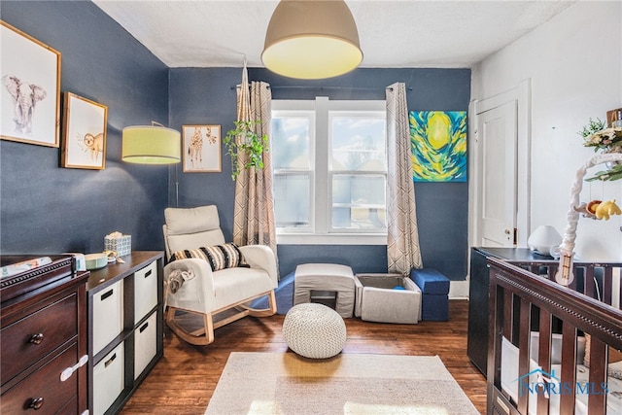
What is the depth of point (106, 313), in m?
1.583
